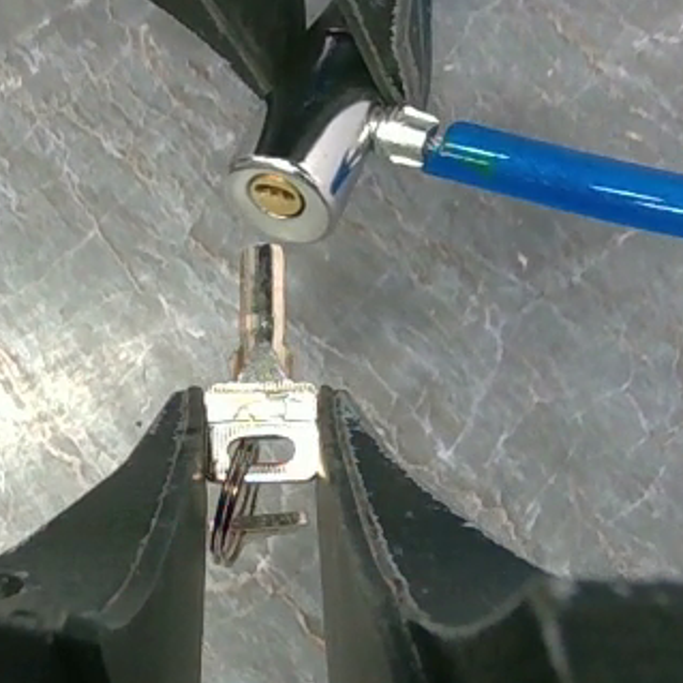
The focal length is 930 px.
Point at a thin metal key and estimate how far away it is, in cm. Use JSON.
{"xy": [262, 405], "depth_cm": 14.0}
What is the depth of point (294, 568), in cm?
22.0
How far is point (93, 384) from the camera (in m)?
0.231
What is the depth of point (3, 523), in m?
0.220
